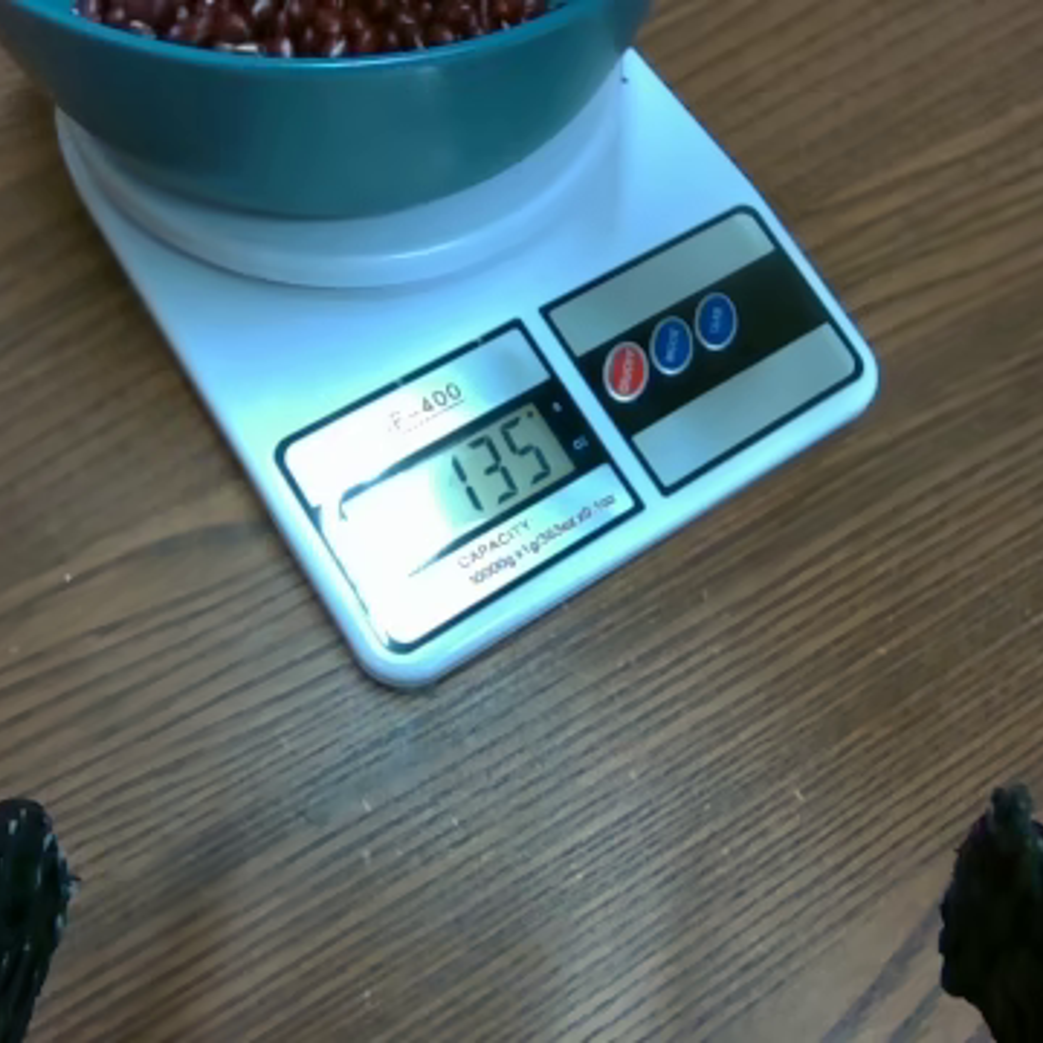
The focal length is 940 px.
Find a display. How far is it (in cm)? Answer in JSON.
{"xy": [479, 476], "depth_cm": 21.8}
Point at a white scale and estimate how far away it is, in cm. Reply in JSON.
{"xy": [511, 366], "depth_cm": 22.6}
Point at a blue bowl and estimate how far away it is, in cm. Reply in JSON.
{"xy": [273, 134], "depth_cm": 16.5}
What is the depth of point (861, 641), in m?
0.23
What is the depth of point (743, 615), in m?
0.23
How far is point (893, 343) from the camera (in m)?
0.27
